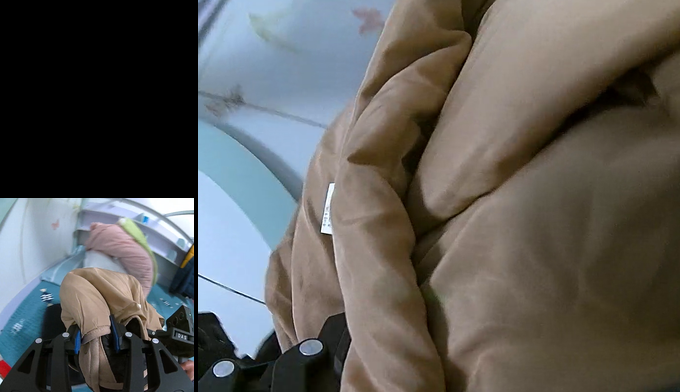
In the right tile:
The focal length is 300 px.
**Question:** is the spot at pixel (219, 3) more distant from the lens than the spot at pixel (233, 241)
**Answer:** Yes

**Question:** am i right that the spot at pixel (312, 133) is further from camera than the spot at pixel (225, 184)
**Answer:** Yes

**Question:** Camera distance of the spot at pixel (359, 26)? Give it in centimeters. Number only.
**Answer:** 69

**Question:** Tell me the distance between the camera and the spot at pixel (262, 3). Give it in centimeters. Number only.
**Answer:** 62

**Question:** How far does the camera sit from the spot at pixel (211, 284)? Give it in centimeters. Number only.
**Answer:** 46

